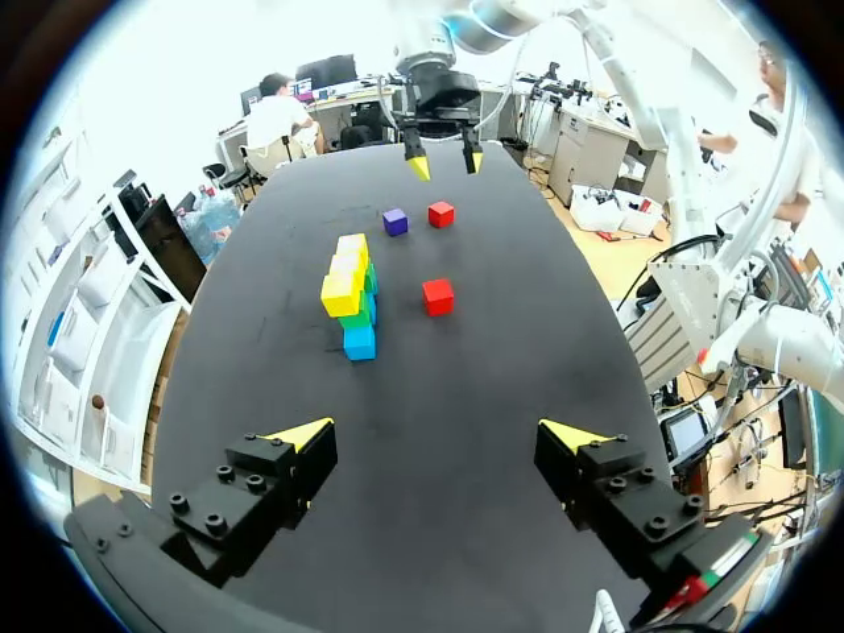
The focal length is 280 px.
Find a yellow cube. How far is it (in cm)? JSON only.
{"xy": [340, 296], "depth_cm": 25.0}
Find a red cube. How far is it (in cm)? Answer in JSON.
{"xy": [438, 290], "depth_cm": 32.9}
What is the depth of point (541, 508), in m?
0.215
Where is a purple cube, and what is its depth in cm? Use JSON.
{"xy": [397, 223], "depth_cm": 41.7}
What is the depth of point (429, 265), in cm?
39.5
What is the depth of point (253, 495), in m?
0.048
